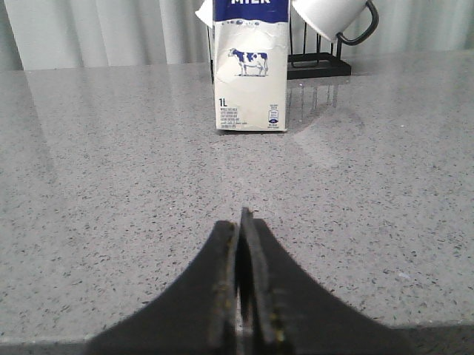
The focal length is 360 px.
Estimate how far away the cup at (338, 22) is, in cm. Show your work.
Actual size: about 10.0 cm
Opposite edges: (306, 22), (378, 22)
Apparent size = 378 - 306 = 72 px
Distance = focal length * actual size / apparent size = 360 * 10.0 / 72 = 50.0 cm
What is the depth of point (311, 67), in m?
0.656
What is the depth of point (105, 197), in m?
0.288
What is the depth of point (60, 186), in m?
0.308
